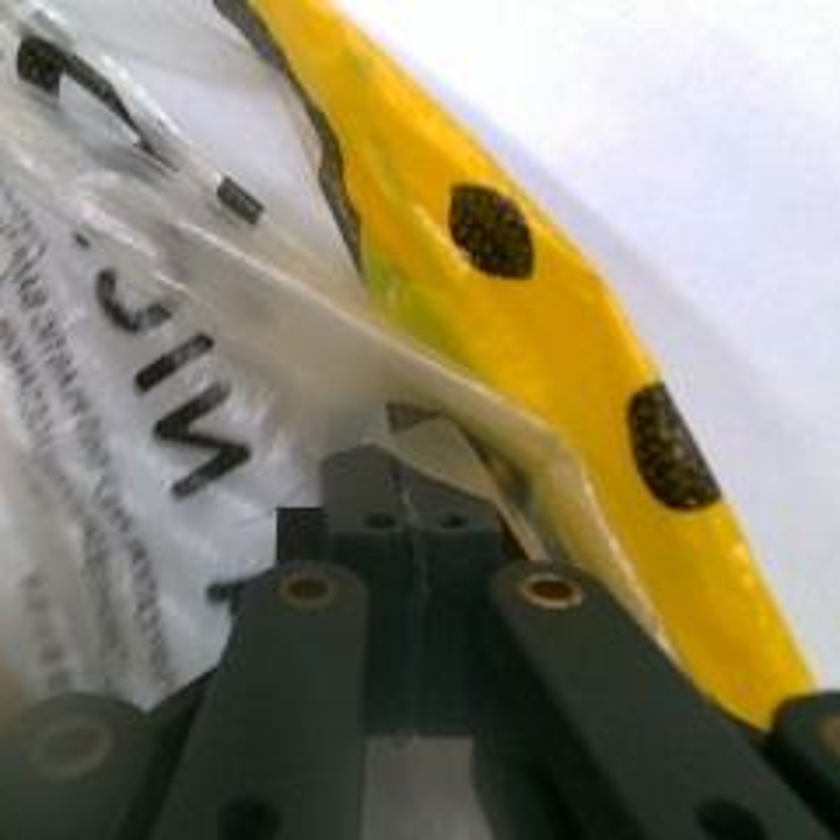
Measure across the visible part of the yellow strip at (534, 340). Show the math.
True size: about 1.8 cm
Edge pixels: (487, 381), (604, 281)
Size in the image = sqrt((604 - 487)^2 + (381 - 281)^2) = 154 px
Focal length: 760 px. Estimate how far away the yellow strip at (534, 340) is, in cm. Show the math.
Distance from the camera = focal length * true size / size in the image = 760 * 1.8 / 154 = 8.9 cm
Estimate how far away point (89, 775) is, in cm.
5.3
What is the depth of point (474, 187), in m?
0.096
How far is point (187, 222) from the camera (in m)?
0.113
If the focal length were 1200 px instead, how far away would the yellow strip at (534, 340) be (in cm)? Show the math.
Distance from the camera = focal length * true size / size in the image = 1200 * 1.8 / 154 = 14.0 cm
